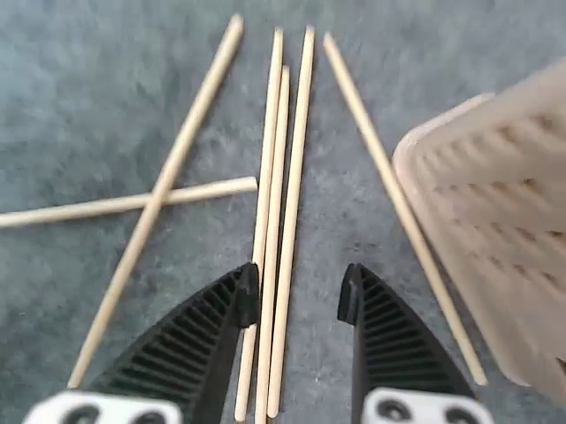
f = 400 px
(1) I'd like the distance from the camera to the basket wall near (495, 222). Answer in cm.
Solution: 13.2 cm
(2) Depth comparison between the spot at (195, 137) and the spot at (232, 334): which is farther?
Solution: The spot at (195, 137)
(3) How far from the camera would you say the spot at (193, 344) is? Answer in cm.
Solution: 9.4 cm
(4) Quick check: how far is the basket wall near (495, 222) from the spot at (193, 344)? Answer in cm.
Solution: 10.2 cm
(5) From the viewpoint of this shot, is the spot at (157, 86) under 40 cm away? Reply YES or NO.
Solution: YES
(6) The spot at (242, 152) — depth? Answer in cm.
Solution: 19.9 cm
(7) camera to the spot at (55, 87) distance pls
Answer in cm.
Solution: 19.7 cm
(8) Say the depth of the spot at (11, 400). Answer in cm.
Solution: 19.5 cm
